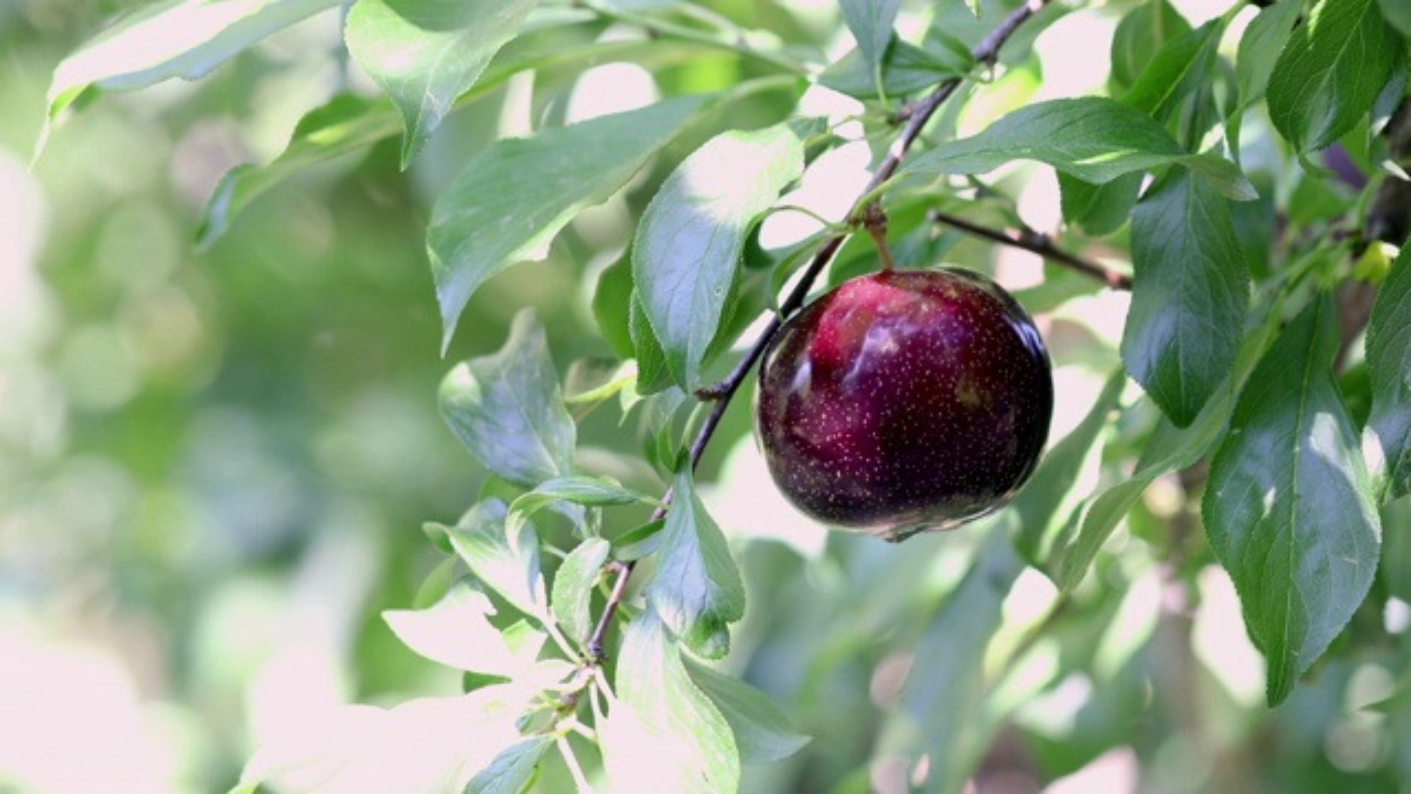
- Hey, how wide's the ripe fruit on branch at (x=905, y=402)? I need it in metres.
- 0.052 metres
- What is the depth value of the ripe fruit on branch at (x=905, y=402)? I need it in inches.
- 18.9 inches
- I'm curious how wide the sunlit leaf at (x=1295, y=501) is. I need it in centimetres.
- 2.9 centimetres
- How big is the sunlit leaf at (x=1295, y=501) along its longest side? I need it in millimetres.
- 69 millimetres
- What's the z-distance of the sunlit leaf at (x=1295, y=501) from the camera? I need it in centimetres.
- 47.5 centimetres
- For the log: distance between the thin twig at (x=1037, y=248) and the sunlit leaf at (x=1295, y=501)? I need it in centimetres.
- 10.4 centimetres
